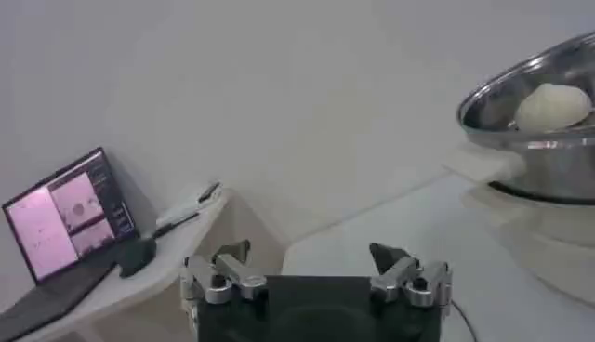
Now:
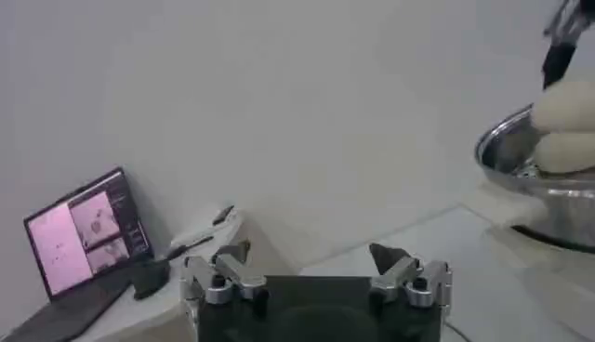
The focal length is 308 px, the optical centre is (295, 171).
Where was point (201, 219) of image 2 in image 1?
[186, 197]
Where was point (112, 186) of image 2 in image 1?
[93, 167]
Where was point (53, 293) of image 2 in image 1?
[38, 277]
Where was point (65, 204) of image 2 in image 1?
[45, 188]
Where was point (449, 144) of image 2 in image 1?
[434, 113]
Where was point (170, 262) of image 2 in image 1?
[156, 240]
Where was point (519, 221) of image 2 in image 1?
[496, 177]
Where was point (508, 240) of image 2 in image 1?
[485, 197]
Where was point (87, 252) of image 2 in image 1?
[71, 235]
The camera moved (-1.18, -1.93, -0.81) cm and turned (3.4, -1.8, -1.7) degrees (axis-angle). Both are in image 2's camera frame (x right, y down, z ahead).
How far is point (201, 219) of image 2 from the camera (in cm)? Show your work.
Same point in image 1: (186, 197)
Lens distortion: small
Without the rotation = (186, 197) rotated by (-3.4, 1.8, 1.7) degrees = (195, 212)
Shift in y = 212 − 219 = -7 px, too small to triangulate
Depth by eye ≈ 80.8 cm
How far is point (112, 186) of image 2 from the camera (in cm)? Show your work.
Same point in image 1: (93, 167)
Lens distortion: small
Without the rotation = (93, 167) rotated by (-3.4, 1.8, 1.7) degrees = (106, 179)
Shift in y = 179 − 186 = -7 px, too small to triangulate
Depth by eye ≈ 80.3 cm
